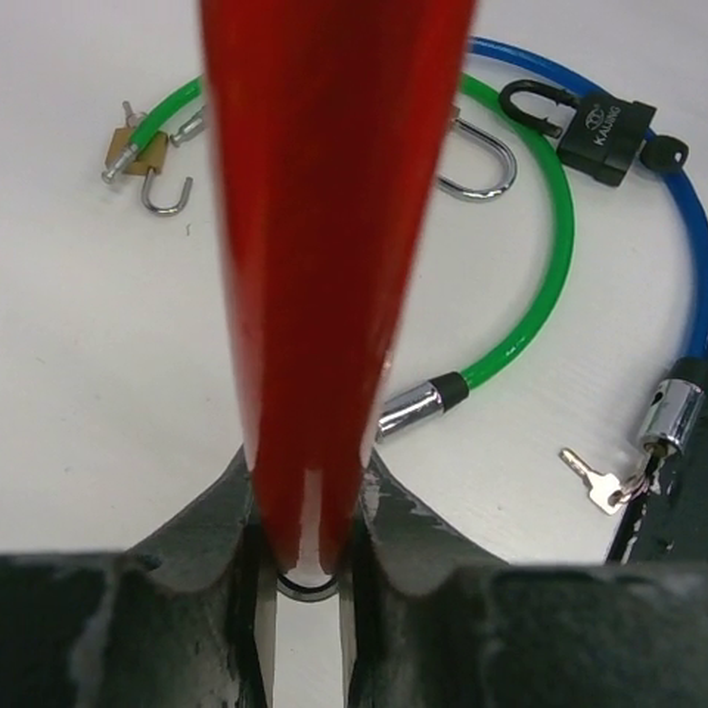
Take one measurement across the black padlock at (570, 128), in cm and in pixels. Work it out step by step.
Physical span ≈ 12.6 cm
Endpoints: (501, 109), (685, 160)
Apparent span = √((685 − 501)² + (160 − 109)²) = 191 px
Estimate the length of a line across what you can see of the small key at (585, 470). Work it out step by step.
Physical span ≈ 4.2 cm
Endpoints: (563, 448), (621, 506)
Apparent span = √((621 − 563)² + (506 − 448)²) = 82 px
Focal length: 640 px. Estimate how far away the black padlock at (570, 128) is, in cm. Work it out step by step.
Distance = focal length × physical span ÷ apparent span = 640 × 12.6 ÷ 191 = 42.2 cm
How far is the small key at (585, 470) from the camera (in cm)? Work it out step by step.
Distance = focal length × physical span ÷ apparent span = 640 × 4.2 ÷ 82 = 32.8 cm
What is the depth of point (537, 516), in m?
0.338
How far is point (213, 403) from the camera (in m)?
0.363
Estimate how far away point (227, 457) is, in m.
0.349
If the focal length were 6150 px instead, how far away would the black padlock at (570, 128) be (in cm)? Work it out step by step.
Distance = focal length × physical span ÷ apparent span = 6150 × 12.6 ÷ 191 = 405.7 cm
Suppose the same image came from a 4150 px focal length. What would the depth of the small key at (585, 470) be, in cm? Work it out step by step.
Distance = focal length × physical span ÷ apparent span = 4150 × 4.2 ÷ 82 = 212.6 cm
